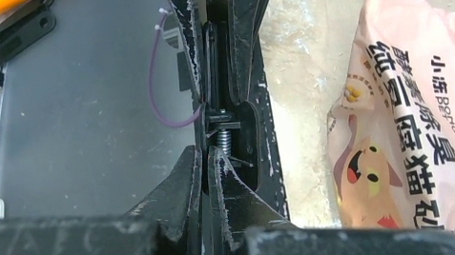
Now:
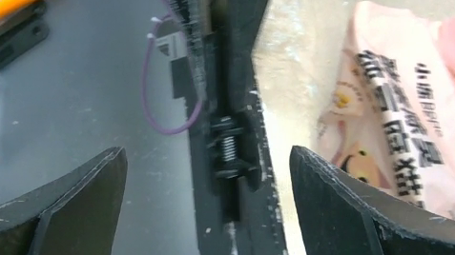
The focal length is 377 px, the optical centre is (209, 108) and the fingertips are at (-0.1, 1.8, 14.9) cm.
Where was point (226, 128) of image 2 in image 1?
[222, 121]
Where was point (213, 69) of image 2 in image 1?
[208, 60]
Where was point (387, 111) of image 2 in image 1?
[400, 106]
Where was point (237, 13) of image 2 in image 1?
[234, 1]
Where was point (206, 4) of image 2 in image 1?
out of view
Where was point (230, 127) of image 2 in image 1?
[227, 121]
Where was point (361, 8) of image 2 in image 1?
out of view
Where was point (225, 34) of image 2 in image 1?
[224, 23]
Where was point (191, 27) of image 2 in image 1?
[186, 14]
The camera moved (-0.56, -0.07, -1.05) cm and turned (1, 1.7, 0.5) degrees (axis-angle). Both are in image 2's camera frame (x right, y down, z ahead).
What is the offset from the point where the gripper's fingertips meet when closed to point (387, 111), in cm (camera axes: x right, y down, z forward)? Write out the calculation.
In image 1: (400, 106)
Lens distortion: small
Corrected for the turn = (400, 106) rotated by (-1, -1.7, -0.5) degrees = (386, 111)
Shift in x = 386 - 387 = -1 px, too small to triangulate
Estimated depth ≈ 29.0 cm
Right of the camera = (x - centre x) · depth / focal length = (387 - 209) · 29.0 / 377 = 13.7 cm
Down from the camera = (y - centre y) · depth / focal length = (111 - 108) · 29.0 / 377 = 0.2 cm
From the fingertips = (right, down, depth) - fingertips = (13.7, 0.2, 29.0) - (-0.1, 1.8, 14.9) = (13.8, -1.6, 14.1) cm
Between the fingers? no
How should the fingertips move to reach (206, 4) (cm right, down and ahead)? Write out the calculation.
In image 1: out of view, so can't triangulate
Estimated depth ≈ 16.7 cm
Right of the camera = (x - centre x) · depth / focal length = (206 - 209) · 16.7 / 377 = -0.1 cm
Down from the camera = (y - centre y) · depth / focal length = (4 - 108) · 16.7 / 377 = -4.6 cm
From the fingertips = (right, down, depth) - fingertips = (-0.1, -4.6, 16.7) - (-0.1, 1.8, 14.9) = (0.0, -6.4, 1.8) cm
Between the fingers? no
